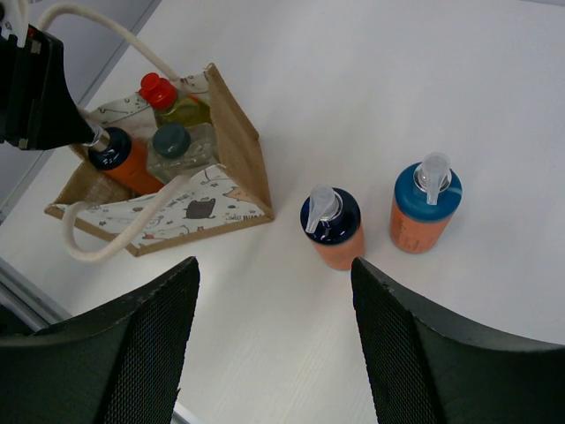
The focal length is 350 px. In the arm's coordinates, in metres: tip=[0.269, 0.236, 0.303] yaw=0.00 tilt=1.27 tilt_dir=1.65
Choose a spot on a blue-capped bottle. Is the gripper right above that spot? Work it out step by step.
Blue-capped bottle: at (428, 192)
Spot straight below the gripper: (336, 321)
Gap right in the image: about 0.090 m
Gap up in the image: about 0.075 m
Image right, in the arm's axes = (cos(yaw), sin(yaw)) = (cos(0.00), sin(0.00)) = (1.000, 0.000)
Image up, in the arm's axes = (-sin(yaw), cos(yaw)) = (0.000, 1.000)
Move = gap right * image right + gap up * image up = 0.090 * (1.000, 0.000) + 0.075 * (0.000, 1.000) = (0.090, 0.075) m
Goal = tip + move = (0.269, 0.236) + (0.090, 0.075) = (0.359, 0.311) m
Distance to move = sqrt(0.090^2 + 0.075^2) = 0.117 m
Lined up (within 0.02 m)? 0.117 >= 0.02, so no
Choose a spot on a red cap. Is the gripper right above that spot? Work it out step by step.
Red cap: at (157, 92)
Spot straight below the gripper: (336, 321)
Gap right in the image: about -0.141 m
Gap up in the image: about 0.197 m
Image right, in the arm's axes = (cos(yaw), sin(yaw)) = (cos(0.00), sin(0.00)) = (1.000, 0.000)
Image up, in the arm's axes = (-sin(yaw), cos(yaw)) = (0.000, 1.000)
Move = gap right * image right + gap up * image up = -0.141 * (1.000, 0.000) + 0.197 * (0.000, 1.000) = (-0.141, 0.197) m
Goal = tip + move = (0.269, 0.236) + (-0.141, 0.197) = (0.128, 0.433) m
Distance to move = sqrt((-0.141)^2 + 0.197^2) = 0.242 m
Lined up (within 0.02 m)? 0.242 >= 0.02, so no
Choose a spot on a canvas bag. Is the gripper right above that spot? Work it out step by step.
Canvas bag: at (226, 198)
Spot straight below the gripper: (336, 321)
Gap right in the image: about -0.117 m
Gap up in the image: about 0.139 m
Image right, in the arm's axes = (cos(yaw), sin(yaw)) = (cos(0.00), sin(0.00)) = (1.000, 0.000)
Image up, in the arm's axes = (-sin(yaw), cos(yaw)) = (0.000, 1.000)
Move = gap right * image right + gap up * image up = -0.117 * (1.000, 0.000) + 0.139 * (0.000, 1.000) = (-0.117, 0.139) m
Goal = tip + move = (0.269, 0.236) + (-0.117, 0.139) = (0.152, 0.375) m
Distance to move = sqrt((-0.117)^2 + 0.139^2) = 0.182 m
Lined up (within 0.02 m)? 0.182 >= 0.02, so no
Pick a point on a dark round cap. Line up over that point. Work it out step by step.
Dark round cap: at (171, 139)
Spot straight below the gripper: (336, 321)
Gap right in the image: about -0.131 m
Gap up in the image: about 0.155 m
Image right, in the arm's axes = (cos(yaw), sin(yaw)) = (cos(0.00), sin(0.00)) = (1.000, 0.000)
Image up, in the arm's axes = (-sin(yaw), cos(yaw)) = (0.000, 1.000)
Move = gap right * image right + gap up * image up = -0.131 * (1.000, 0.000) + 0.155 * (0.000, 1.000) = (-0.131, 0.155) m
Goal = tip + move = (0.269, 0.236) + (-0.131, 0.155) = (0.138, 0.391) m
Distance to move = sqrt((-0.131)^2 + 0.155^2) = 0.203 m
Lined up before the move (within 0.02 m)? 0.203 >= 0.02, so no
